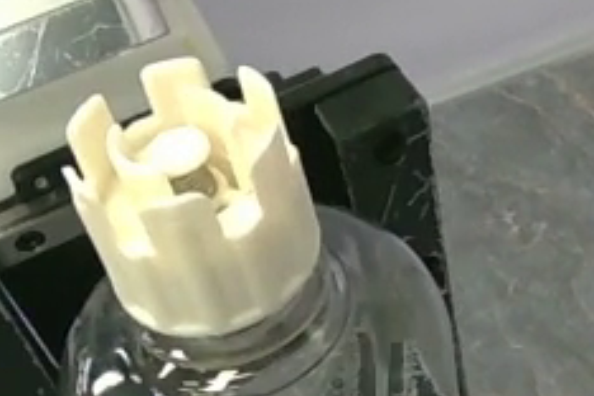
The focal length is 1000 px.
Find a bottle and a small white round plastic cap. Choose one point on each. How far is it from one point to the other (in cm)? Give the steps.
Bottle: at (239, 290), depth ≈ 13.6 cm
Small white round plastic cap: at (194, 206), depth ≈ 12.7 cm
Gap in the image plane ≈ 1.2 cm
Depth gap = 13.6 − 12.7 = 0.9 cm
Straight-line distance = √(gap in the image plane² + depth gap²) = √(1.2² + 0.9²) = 1.5 cm
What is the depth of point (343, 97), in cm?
20.0
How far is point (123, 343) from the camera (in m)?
0.149
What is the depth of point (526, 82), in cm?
80.2
